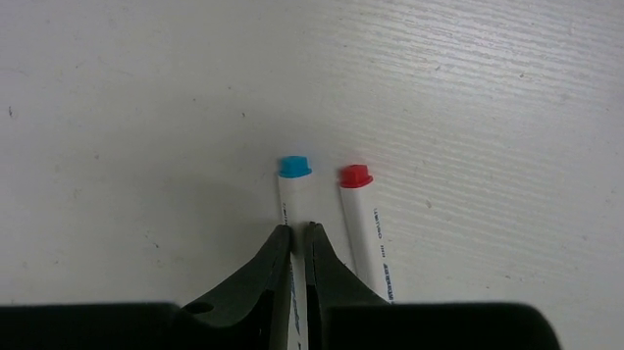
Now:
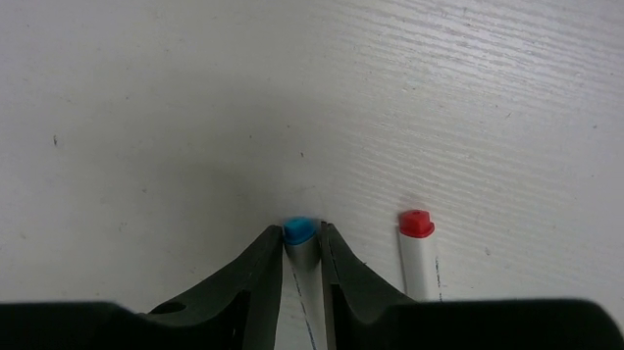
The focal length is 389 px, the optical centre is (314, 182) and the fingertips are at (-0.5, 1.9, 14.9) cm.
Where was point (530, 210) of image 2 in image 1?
[467, 160]
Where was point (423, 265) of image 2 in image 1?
[361, 214]
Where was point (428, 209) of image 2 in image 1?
[366, 163]
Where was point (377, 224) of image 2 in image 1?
[318, 179]
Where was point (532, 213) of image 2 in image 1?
[469, 163]
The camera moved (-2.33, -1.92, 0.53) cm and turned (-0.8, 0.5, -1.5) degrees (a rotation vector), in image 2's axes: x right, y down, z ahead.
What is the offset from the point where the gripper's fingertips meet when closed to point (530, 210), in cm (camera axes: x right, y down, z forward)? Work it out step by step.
Match in image 1: (467, 160)
Lens distortion: small
With the camera's turn undone = (467, 160) rotated by (0.8, -0.5, 1.5) degrees = (464, 159)
Parallax in x = 464 − 530 = -66 px
Pixels from centre = 464 − 314 = 150 px
Depth = (focal length × move right − pixels from centre × move ahead) / parallax = (389 × (-2.33) − 150 × 0.53) / (-66) = (-906.37 − 79.5) / (-66) = -985.87 / (-66) = 14.9 cm
Right of the camera = (x − centre x) × depth / focal length = (530 − 314) × 14.9 / 389 = 8.3 cm
Down from the camera = (y − centre y) × depth / focal length = (210 − 182) × 14.9 / 389 = 1.1 cm
Offset = (right, down, depth) − fingertips = (8.3, 1.1, 14.9) − (-0.5, 1.9, 14.9) = (8.8, -0.8, 0.0) cm
Between the fingers? no
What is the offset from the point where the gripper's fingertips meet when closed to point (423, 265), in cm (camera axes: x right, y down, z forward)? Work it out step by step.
Match in image 1: (361, 214)
Lens distortion: small
With the camera's turn undone = (361, 214) rotated by (0.8, -0.5, 1.5) degrees = (357, 210)
Parallax in x = 357 − 423 = -66 px
Pixels from centre = 357 − 314 = 43 px
Depth = (focal length × move right − pixels from centre × move ahead) / parallax = (389 × (-2.33) − 43 × 0.53) / (-66) = (-906.37 − 22.79) / (-66) = -929.16 / (-66) = 14.1 cm
Right of the camera = (x − centre x) × depth / focal length = (423 − 314) × 14.1 / 389 = 4.0 cm
Down from the camera = (y − centre y) × depth / focal length = (265 − 182) × 14.1 / 389 = 3.0 cm
Offset = (right, down, depth) − fingertips = (4.0, 3.0, 14.1) − (-0.5, 1.9, 14.9) = (4.5, 1.1, -0.8) cm
Between the fingers? maybe
